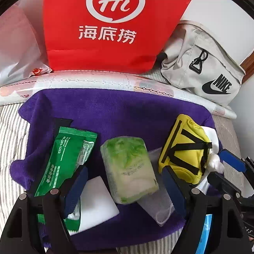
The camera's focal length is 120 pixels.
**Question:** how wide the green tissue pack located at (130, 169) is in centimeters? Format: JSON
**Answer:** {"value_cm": 5.5}

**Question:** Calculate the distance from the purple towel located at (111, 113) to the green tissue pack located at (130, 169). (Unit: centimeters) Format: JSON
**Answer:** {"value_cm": 9.2}

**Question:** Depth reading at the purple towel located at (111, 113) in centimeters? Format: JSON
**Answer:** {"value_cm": 18.1}

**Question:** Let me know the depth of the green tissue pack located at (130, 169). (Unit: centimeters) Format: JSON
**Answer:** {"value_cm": 13.0}

